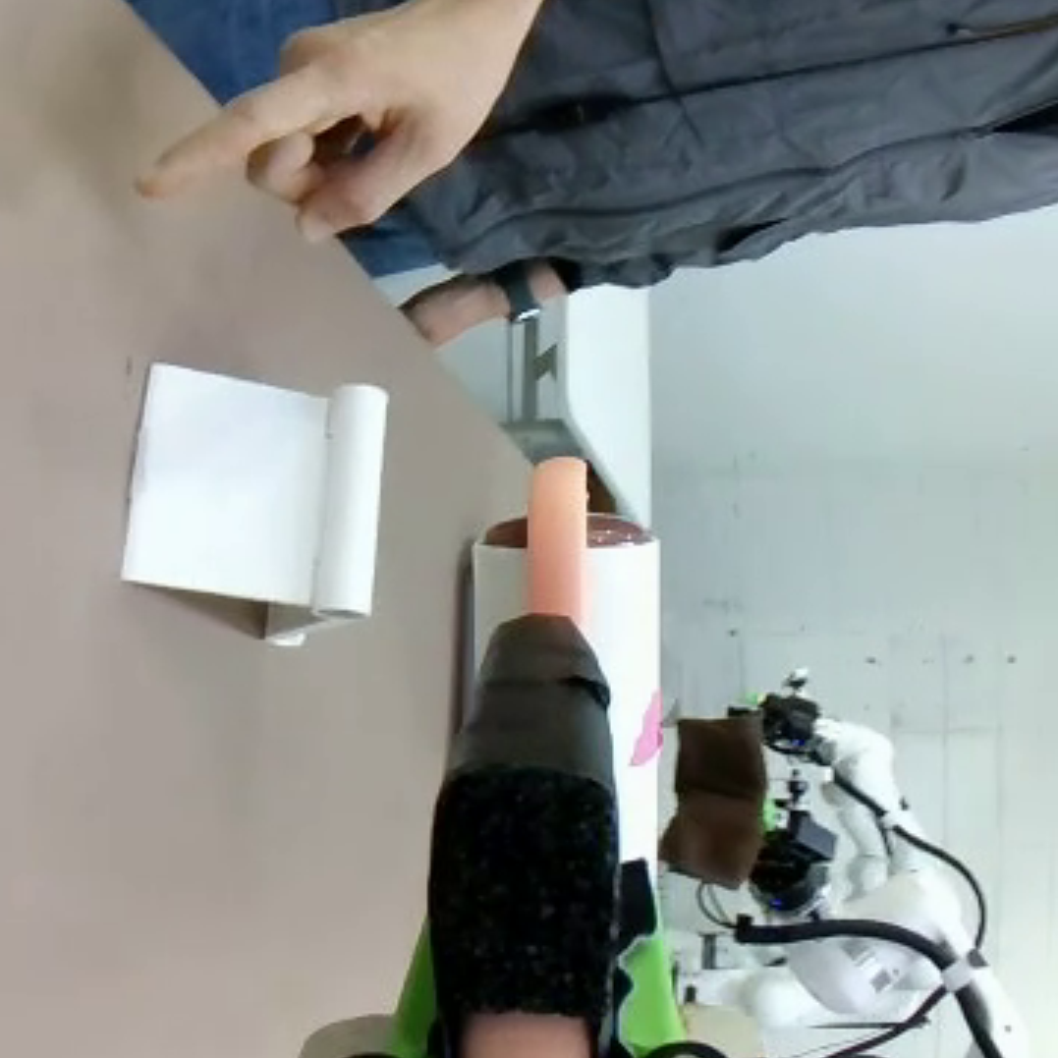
the white stand near (x=257, y=475) how wide
Give it in millimetres. Tell me briefly.
roughly 111 millimeters

gripper aperture needed for the brown cloth near (x=717, y=829) (millimetres)? Tell me briefly.
Somewhere near 82 millimeters.

